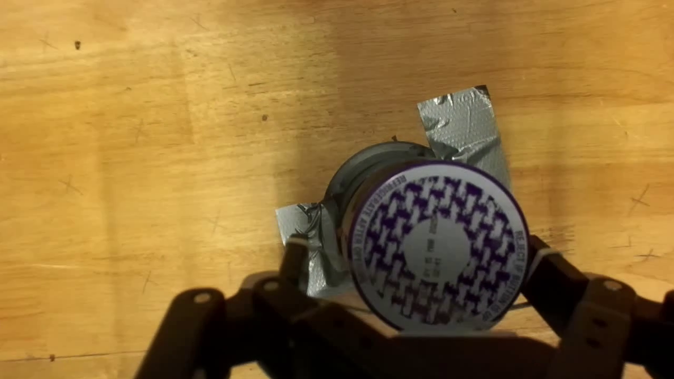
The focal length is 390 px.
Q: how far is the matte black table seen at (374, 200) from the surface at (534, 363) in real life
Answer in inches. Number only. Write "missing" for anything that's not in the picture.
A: missing
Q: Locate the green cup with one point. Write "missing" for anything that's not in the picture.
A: missing
